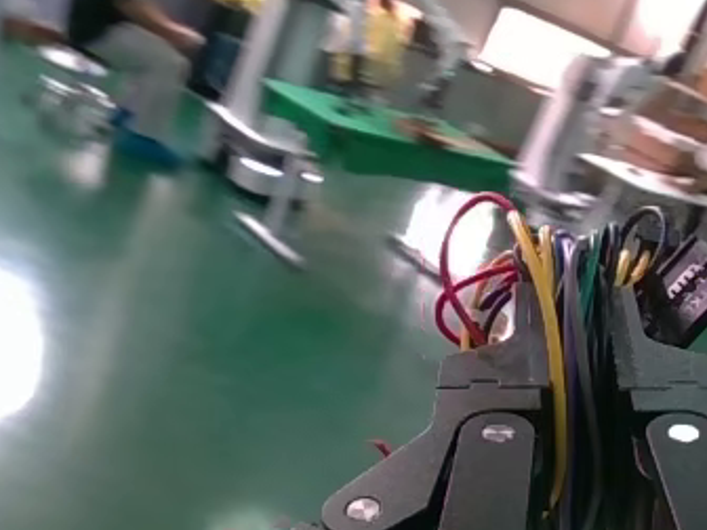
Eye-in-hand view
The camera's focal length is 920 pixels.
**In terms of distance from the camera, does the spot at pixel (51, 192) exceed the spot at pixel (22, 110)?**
no

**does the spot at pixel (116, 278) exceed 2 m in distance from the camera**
yes

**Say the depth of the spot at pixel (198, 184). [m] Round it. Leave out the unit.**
4.5

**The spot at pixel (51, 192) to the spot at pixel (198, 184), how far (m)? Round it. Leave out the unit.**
0.8

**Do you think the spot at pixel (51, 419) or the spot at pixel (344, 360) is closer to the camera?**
spot at pixel (51, 419)

